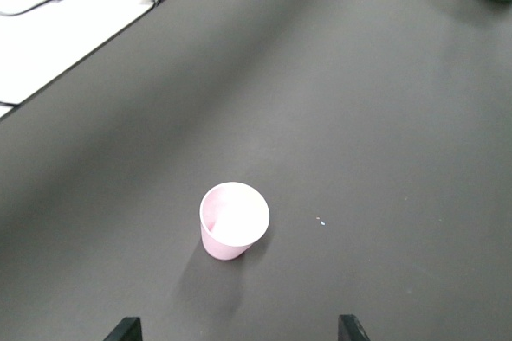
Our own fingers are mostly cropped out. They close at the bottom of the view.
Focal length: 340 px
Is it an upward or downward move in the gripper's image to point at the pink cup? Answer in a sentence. To point right at the pink cup, the image-frame shift for the gripper is up.
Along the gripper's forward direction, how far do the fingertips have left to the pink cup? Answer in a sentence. Along the tool axis, the pink cup sits beyond the tool tip by 252 millimetres.
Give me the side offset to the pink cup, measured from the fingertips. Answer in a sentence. Laterally, the pink cup lies away from the gripper tips by 25 millimetres to the left.
